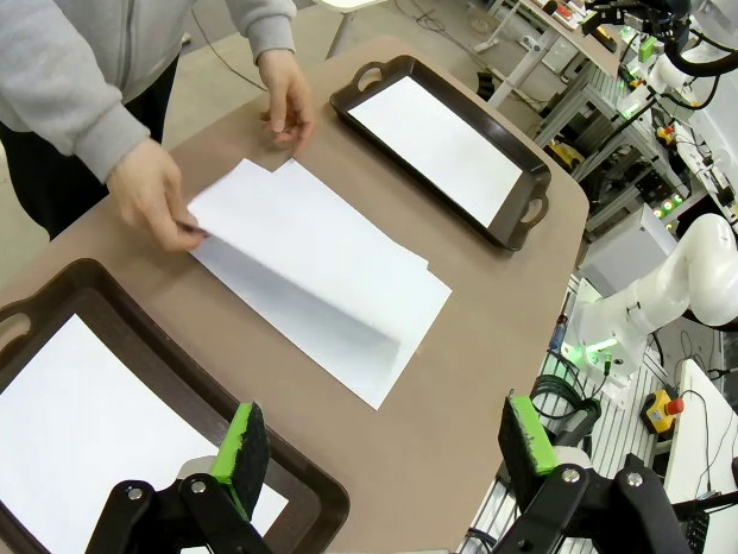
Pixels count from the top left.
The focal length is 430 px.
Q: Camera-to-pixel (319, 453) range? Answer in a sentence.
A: Measured from the camera, pixel (319, 453) is 42.9 cm away.
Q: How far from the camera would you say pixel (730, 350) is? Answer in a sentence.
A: The scene depth at pixel (730, 350) is 269.1 cm.
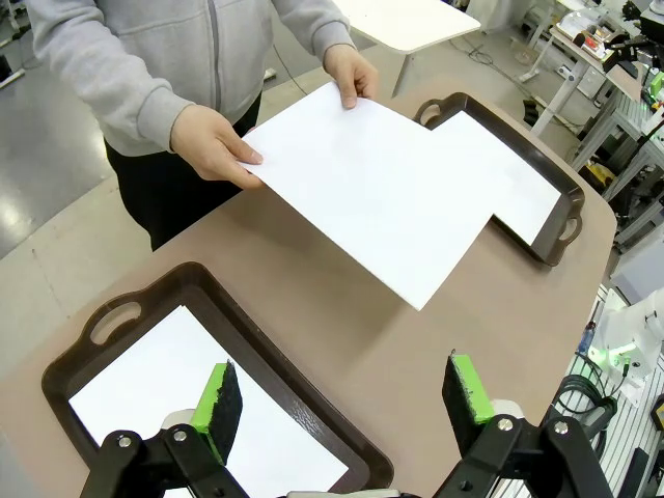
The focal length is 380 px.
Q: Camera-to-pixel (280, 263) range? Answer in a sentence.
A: Measured from the camera, pixel (280, 263) is 53.3 cm away.
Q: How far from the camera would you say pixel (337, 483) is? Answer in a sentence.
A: The scene depth at pixel (337, 483) is 39.4 cm.
